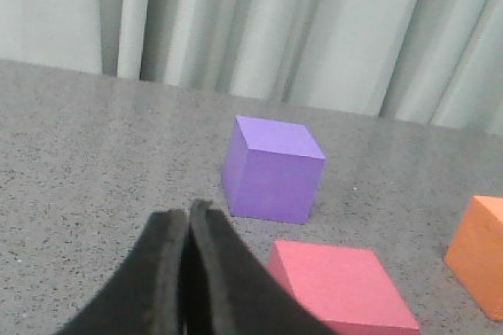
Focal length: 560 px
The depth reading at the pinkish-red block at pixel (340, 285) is 287 mm.
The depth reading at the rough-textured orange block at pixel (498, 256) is 377 mm.
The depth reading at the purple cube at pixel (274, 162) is 418 mm.
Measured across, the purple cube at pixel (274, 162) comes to 81 mm.
